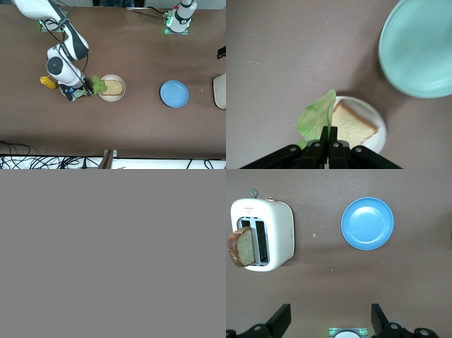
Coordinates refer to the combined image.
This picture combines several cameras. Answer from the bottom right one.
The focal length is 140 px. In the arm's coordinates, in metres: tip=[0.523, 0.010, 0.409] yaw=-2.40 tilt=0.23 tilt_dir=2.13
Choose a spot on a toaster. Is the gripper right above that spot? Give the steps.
Toaster: pixel (263, 239)
Spot straight below the gripper: (341, 238)
Error right in the image ≈ -0.247 m
Error up in the image ≈ 0.027 m
Image right, in the arm's axes = (cos(yaw), sin(yaw)) = (cos(-2.40), sin(-2.40)) = (-0.737, -0.675)
Image up, in the arm's axes = (-sin(yaw), cos(yaw)) = (0.675, -0.737)
Move = error right × image right + error up × image up = -0.247 × (-0.737, -0.675) + 0.027 × (0.675, -0.737) = (0.200, 0.147) m
Target = tip + move = (0.523, 0.010) + (0.200, 0.147) = (0.723, 0.157) m
Length of the move = √(0.200² + 0.147²) = 0.248 m
Lined up (within 0.02 m)? 0.248 ≥ 0.02, so no
